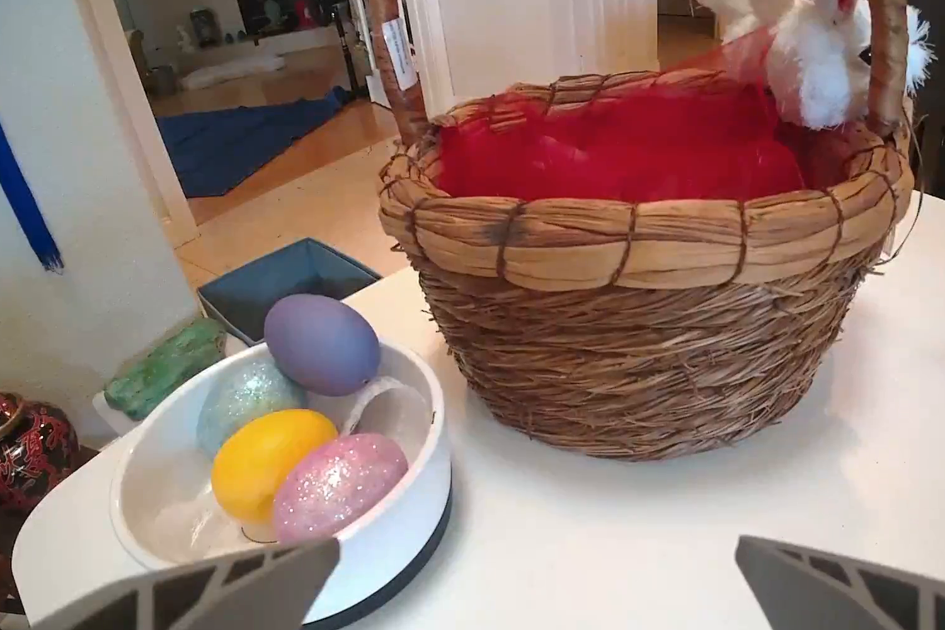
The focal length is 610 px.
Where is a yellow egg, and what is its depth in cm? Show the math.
Pixel: (269, 445)
Opposite edges: (224, 509), (305, 409)
Size in the image = sqrt((305 - 224)^2 + (509 - 409)^2) = 129 px
Actual size: about 5.0 cm
Distance = focal length * actual size / size in the image = 610 * 5.0 / 129 = 23.6 cm
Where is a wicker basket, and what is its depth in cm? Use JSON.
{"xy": [639, 332], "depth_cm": 22.1}
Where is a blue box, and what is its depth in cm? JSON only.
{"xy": [309, 267], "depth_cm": 160.1}
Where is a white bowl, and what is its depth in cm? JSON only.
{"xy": [169, 523], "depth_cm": 24.4}
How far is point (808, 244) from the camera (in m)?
0.199
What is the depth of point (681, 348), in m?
0.226
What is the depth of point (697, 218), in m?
0.195
